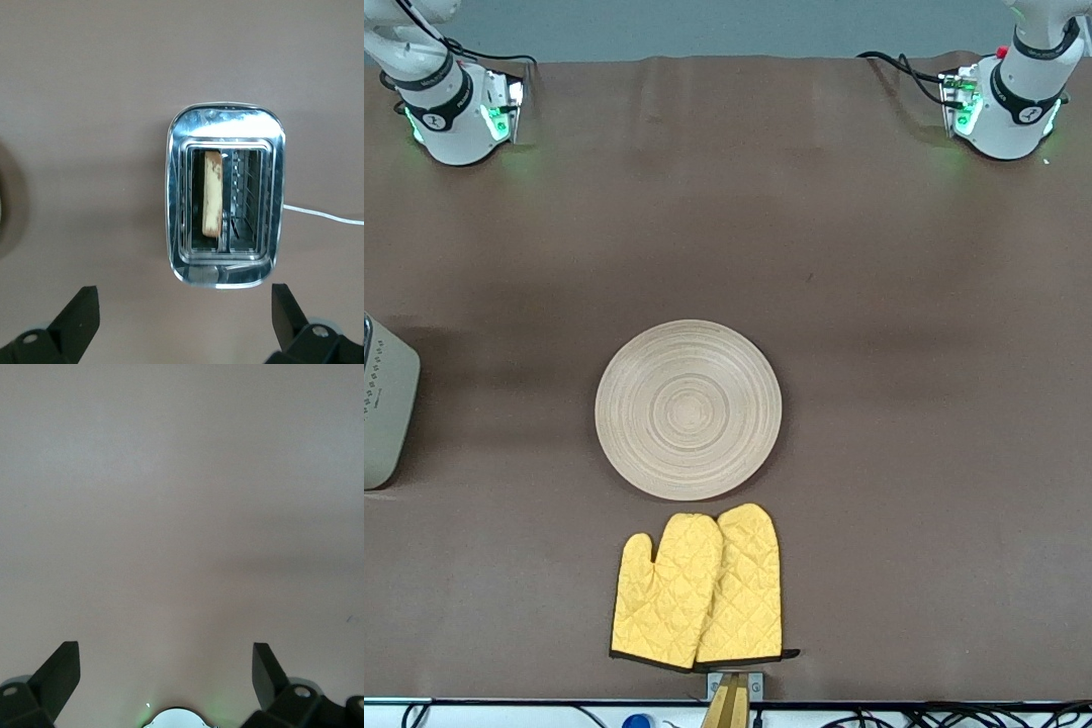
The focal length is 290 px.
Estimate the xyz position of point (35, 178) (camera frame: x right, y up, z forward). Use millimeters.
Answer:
(-280, 7, 583)

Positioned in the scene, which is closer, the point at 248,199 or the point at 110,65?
the point at 248,199

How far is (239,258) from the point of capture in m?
0.392

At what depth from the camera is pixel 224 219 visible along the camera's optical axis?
392 millimetres

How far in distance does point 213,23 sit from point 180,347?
648 mm

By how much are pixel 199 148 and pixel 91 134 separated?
258mm

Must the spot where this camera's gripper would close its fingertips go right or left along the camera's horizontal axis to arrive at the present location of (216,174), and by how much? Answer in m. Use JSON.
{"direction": "right", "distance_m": 0.040}

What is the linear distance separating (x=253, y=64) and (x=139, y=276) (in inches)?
18.32

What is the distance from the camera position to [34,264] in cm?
61.4

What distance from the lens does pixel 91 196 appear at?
1.908 feet

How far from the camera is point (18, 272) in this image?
620 mm

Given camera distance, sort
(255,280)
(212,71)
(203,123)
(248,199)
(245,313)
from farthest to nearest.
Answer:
(245,313), (212,71), (248,199), (255,280), (203,123)

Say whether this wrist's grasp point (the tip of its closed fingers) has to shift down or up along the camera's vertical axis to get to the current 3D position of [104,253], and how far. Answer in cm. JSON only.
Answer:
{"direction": "down", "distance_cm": 8.3}

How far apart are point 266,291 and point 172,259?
29.4 centimetres

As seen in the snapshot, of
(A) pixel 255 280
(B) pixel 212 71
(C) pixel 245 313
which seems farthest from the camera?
(C) pixel 245 313

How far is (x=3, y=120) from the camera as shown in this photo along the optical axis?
567 mm

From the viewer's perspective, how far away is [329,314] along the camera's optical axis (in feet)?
1.948

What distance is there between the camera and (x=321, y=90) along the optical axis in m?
0.518

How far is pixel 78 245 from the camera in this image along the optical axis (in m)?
0.601

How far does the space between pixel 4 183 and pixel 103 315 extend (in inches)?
13.03

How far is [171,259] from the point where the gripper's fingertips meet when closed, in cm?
24.3

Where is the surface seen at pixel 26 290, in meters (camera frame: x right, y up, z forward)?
(-0.320, -0.223, 0.625)

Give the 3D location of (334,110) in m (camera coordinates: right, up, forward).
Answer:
(0.282, 0.132, 0.522)

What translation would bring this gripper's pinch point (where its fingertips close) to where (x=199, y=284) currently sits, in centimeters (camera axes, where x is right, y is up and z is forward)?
(2.2, -8.2, 24.2)

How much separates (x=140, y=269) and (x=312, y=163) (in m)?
0.400

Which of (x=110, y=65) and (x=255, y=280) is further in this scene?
(x=110, y=65)
